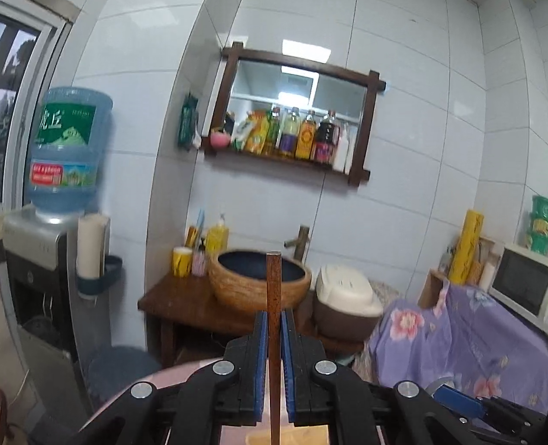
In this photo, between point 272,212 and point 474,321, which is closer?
point 474,321

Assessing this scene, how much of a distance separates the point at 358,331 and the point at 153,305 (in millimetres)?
681

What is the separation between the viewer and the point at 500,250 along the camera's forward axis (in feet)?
2.825

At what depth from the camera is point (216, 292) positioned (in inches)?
34.59

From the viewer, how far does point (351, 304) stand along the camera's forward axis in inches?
29.37

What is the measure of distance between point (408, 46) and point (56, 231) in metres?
1.706

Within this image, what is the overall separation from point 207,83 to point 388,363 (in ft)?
4.323

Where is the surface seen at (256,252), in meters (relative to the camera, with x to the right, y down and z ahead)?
(-0.074, 0.129, 1.132)

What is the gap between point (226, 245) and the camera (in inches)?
47.24

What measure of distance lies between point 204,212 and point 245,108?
1.704ft

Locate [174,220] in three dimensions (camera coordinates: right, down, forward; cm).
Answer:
(-41.4, -1.5, 105.5)

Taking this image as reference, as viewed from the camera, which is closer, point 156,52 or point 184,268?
point 156,52

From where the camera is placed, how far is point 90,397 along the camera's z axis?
0.624 m

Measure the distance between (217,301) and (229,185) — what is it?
529 mm

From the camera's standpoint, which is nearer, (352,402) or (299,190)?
(352,402)

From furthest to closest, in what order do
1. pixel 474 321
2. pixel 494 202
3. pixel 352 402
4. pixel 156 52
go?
pixel 494 202 > pixel 474 321 > pixel 156 52 > pixel 352 402

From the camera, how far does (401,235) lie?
47.84 inches

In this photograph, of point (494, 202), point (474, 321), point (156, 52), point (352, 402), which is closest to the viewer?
point (352, 402)

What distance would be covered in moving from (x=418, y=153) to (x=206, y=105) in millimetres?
1038

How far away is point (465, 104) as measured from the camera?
3.588ft

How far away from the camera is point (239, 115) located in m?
1.157

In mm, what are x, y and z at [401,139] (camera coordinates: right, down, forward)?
(615, -419, 1144)

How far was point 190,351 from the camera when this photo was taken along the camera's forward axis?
36.61 inches
